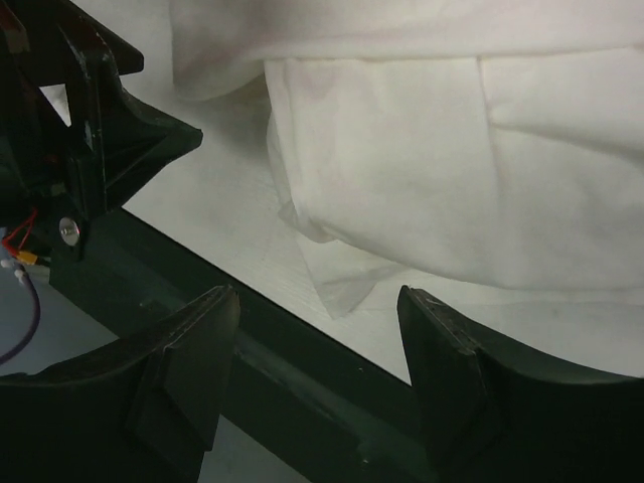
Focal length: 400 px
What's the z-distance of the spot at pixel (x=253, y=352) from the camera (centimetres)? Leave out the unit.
32.8

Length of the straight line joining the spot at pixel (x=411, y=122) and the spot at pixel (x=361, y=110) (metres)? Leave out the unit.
0.025

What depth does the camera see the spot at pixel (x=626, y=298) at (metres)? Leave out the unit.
0.206

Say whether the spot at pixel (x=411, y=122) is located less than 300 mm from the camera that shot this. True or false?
true

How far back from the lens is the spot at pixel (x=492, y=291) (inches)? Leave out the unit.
9.2

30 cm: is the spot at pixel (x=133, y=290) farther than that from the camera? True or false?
true

